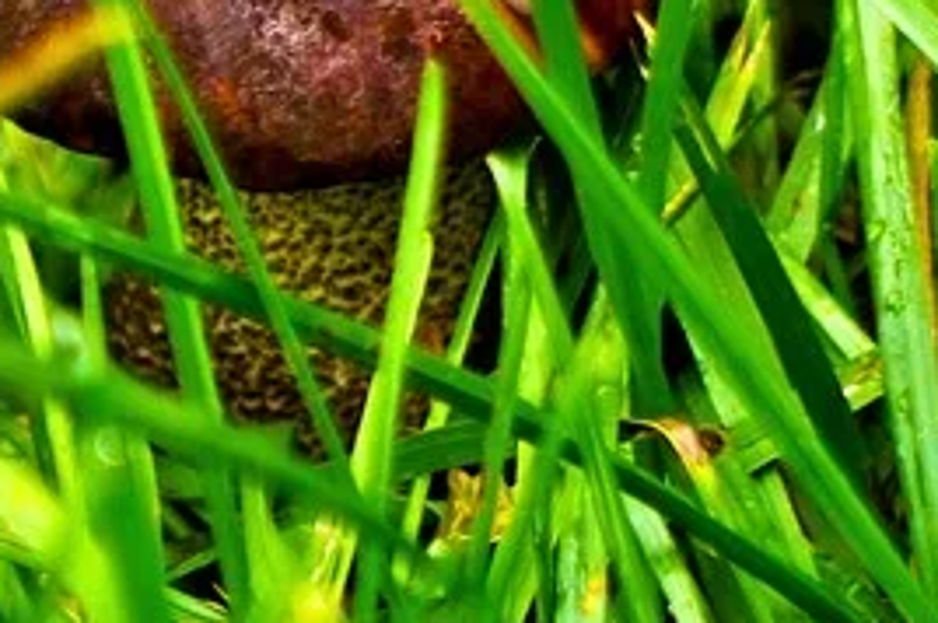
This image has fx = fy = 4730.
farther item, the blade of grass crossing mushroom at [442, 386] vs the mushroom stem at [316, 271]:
the mushroom stem
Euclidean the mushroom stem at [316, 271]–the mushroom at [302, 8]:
5 cm
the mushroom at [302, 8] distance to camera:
47 cm
